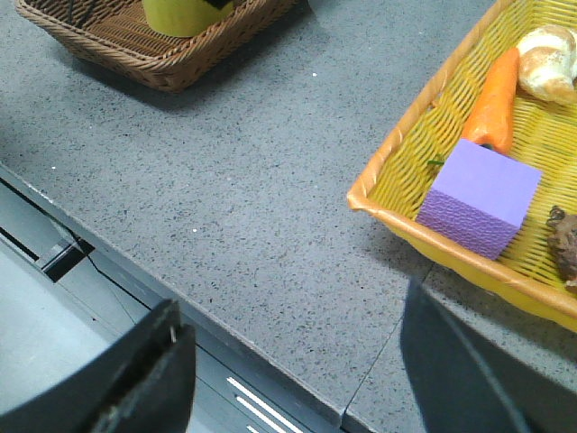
1. Turning the camera which way, left or right, would fail to move the purple block located at 478,200 toward the centre of the frame?
[A] left
[B] right
[A] left
2. Using top-left origin pixel coordinates, which of the carrot located at 489,122 or the purple block located at 478,200 has the maximum vertical coordinate?
[A] the carrot
[B] the purple block
[B] the purple block
3. Compared with the spot now at the image centre, does the bread roll located at 547,68 slip out of the picture later or earlier when the camera turns left?
[A] later
[B] earlier
[B] earlier
